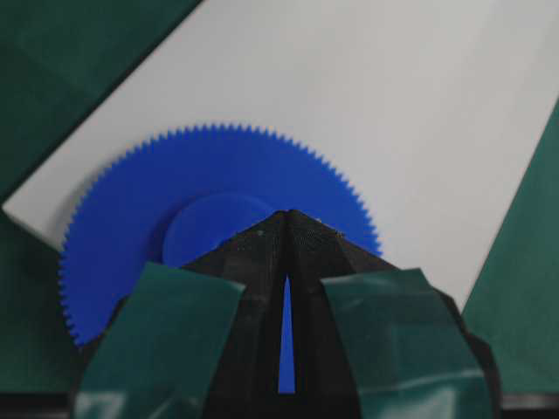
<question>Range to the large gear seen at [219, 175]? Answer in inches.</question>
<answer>about 10.7 inches</answer>
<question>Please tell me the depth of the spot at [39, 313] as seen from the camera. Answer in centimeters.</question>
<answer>about 27.9 centimeters</answer>
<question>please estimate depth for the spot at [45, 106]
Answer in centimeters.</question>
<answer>about 31.9 centimeters</answer>
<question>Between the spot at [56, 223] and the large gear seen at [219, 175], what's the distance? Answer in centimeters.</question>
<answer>about 8.3 centimeters</answer>
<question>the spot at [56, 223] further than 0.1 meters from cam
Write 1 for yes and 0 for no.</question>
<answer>1</answer>
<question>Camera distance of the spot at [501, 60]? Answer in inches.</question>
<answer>about 14.5 inches</answer>
